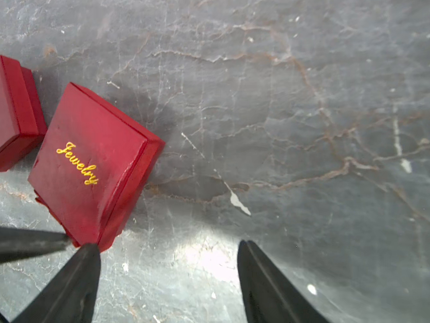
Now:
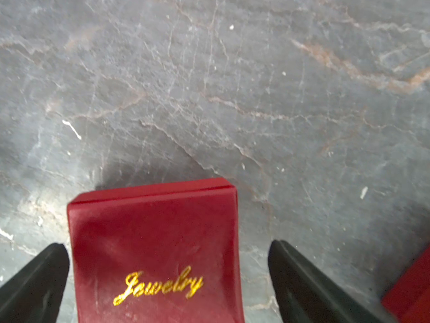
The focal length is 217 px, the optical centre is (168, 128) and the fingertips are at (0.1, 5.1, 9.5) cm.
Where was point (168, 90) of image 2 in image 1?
[164, 20]
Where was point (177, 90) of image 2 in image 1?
[171, 16]
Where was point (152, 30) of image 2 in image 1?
out of view
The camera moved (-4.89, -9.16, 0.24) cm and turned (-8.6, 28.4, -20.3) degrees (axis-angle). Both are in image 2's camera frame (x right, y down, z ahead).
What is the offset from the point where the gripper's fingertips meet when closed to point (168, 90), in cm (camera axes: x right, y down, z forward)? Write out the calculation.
In image 1: (164, 20)
Lens distortion: small
With the camera's turn undone = (164, 20) rotated by (8.6, -28.4, 20.3) degrees = (98, -52)
Disparity in y = -52 - 90 = -142 px
Pixels from centre = -52 - 128 = -180 px
Depth = (focal length × move down - pixels from centre × move ahead) / disparity = (217 × (-9.16) - (-180) × 0.24) / (-142) = (-1987.72 - (-43.2)) / (-142) = -1944.52 / (-142) = 13.7 cm
Right of the camera = (x - centre x) × depth / focal length = (168 - 168) × 13.7 / 217 = 0.0 cm
Down from the camera = (y - centre y) × depth / focal length = (90 - 128) × 13.7 / 217 = -2.4 cm
From the fingertips = (right, down, depth) - fingertips = (0.0, -2.4, 13.7) - (0.1, 5.1, 9.5) = (-0.1, -7.5, 4.2) cm
Would the fingertips close on that exact spot? no
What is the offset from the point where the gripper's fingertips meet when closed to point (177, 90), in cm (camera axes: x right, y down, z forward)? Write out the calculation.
In image 1: (171, 16)
Lens distortion: small
With the camera's turn undone = (171, 16) rotated by (8.6, -28.4, 20.3) degrees = (107, -51)
Disparity in y = -51 - 90 = -141 px
Pixels from centre = -51 - 128 = -179 px
Depth = (focal length × move down - pixels from centre × move ahead) / disparity = (217 × (-9.16) - (-179) × 0.24) / (-141) = (-1987.72 - (-42.96)) / (-141) = -1944.76 / (-141) = 13.8 cm
Right of the camera = (x - centre x) × depth / focal length = (177 - 168) × 13.8 / 217 = 0.6 cm
Down from the camera = (y - centre y) × depth / focal length = (90 - 128) × 13.8 / 217 = -2.4 cm
From the fingertips = (right, down, depth) - fingertips = (0.6, -2.4, 13.8) - (0.1, 5.1, 9.5) = (0.5, -7.5, 4.3) cm
Would the fingertips close on that exact spot? no
